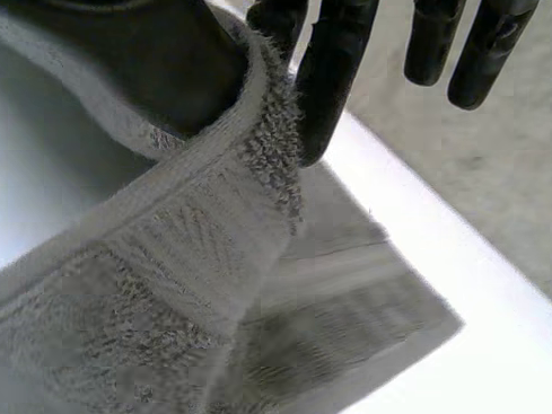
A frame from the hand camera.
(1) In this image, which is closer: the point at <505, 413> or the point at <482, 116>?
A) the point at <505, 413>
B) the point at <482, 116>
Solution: A
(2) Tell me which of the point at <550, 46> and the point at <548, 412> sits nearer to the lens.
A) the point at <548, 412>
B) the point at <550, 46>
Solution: A
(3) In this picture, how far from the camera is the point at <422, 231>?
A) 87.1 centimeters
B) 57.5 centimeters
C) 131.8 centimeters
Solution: B
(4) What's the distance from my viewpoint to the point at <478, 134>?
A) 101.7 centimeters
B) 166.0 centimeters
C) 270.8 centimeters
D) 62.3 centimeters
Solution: D
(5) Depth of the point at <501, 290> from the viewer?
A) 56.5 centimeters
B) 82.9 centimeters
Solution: A
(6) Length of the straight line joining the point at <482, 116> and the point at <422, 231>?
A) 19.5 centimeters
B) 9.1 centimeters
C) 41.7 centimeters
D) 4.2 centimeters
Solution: A
